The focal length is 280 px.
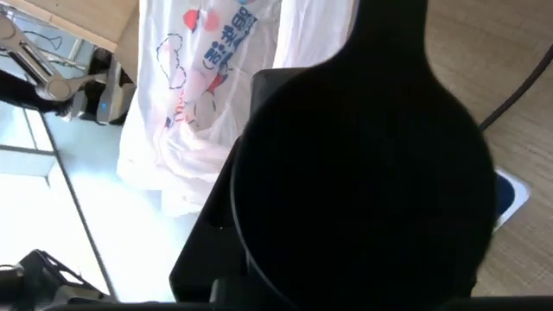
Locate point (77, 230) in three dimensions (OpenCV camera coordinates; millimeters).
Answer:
(-1376, 529, 1952)

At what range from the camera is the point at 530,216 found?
0.622ft

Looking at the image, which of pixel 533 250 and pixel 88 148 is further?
pixel 88 148

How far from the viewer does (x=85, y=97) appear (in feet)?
5.195

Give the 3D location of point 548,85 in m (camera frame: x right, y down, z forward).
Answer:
(0.190, -0.048, 0.194)

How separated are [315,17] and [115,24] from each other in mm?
513

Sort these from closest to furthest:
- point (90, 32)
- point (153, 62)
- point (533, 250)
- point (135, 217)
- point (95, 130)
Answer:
point (533, 250) < point (153, 62) < point (90, 32) < point (135, 217) < point (95, 130)

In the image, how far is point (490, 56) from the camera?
8.47 inches

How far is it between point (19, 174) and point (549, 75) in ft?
9.372

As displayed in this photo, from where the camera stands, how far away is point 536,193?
19.0cm

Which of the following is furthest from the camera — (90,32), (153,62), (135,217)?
(135,217)

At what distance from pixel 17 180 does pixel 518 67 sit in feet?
8.947

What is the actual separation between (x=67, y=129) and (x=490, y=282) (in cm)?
297.3

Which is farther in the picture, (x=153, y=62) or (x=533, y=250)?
(x=153, y=62)

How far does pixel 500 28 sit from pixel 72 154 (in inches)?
109.63

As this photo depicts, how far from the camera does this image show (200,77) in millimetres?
383

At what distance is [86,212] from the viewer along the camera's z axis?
2030 millimetres

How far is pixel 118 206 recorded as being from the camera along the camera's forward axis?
5.941ft

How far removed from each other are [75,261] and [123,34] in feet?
6.060

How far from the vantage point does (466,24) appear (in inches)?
8.97

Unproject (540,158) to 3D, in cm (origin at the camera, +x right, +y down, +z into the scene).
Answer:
(18.3, 0.3, 19.1)

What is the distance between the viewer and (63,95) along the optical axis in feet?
4.971

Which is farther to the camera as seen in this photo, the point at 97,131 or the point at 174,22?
the point at 97,131
